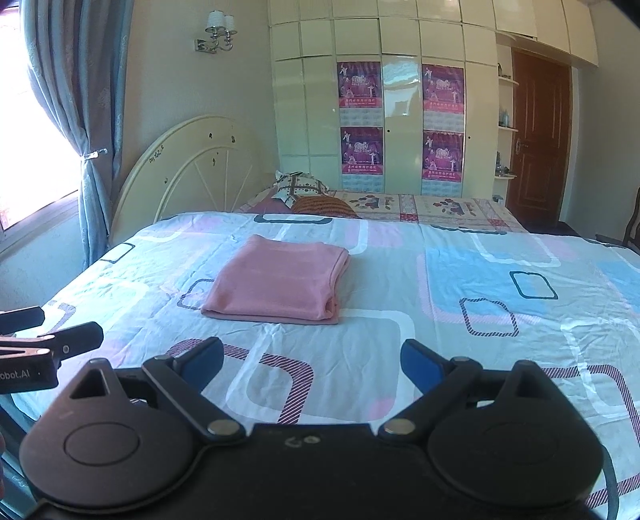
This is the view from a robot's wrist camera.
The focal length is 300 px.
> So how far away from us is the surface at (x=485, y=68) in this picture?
The camera is 179.8 cm from the surface at (x=485, y=68).
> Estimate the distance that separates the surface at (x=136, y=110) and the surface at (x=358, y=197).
Estimated: 155.8 cm.
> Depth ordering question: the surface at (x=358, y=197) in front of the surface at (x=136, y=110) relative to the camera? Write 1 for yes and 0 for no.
0
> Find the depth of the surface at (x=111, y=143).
Close to 86.1 cm.
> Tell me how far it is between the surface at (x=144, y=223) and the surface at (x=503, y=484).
approx 133.4 cm
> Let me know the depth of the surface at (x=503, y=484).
Looks like 3.5 cm.
